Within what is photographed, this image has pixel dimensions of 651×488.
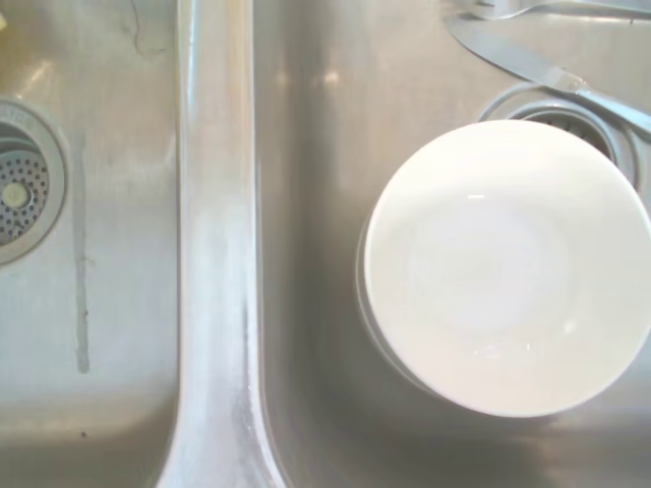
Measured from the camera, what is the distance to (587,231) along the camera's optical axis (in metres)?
0.336

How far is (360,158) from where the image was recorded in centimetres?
42.5

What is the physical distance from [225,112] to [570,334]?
0.221m

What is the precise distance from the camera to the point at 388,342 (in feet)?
1.035

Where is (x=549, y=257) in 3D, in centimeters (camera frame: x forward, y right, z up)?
(34.2, 12.0, -0.6)

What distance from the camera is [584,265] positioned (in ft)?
1.106

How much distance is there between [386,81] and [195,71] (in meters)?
0.227

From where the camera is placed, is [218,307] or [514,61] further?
[514,61]

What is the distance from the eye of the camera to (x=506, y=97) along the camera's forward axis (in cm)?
42.9

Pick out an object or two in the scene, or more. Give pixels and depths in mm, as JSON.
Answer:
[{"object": "white bowl", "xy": [507, 267], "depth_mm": 343}]

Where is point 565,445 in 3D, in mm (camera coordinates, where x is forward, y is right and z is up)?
(405, 152, -131)

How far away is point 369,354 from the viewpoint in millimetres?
417

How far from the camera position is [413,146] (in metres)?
0.427

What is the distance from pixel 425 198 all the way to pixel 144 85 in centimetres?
22.1

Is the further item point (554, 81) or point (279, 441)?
point (554, 81)

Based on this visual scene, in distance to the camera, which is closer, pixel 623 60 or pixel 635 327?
pixel 635 327

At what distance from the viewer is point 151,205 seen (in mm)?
422

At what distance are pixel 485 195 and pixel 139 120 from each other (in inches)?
9.54
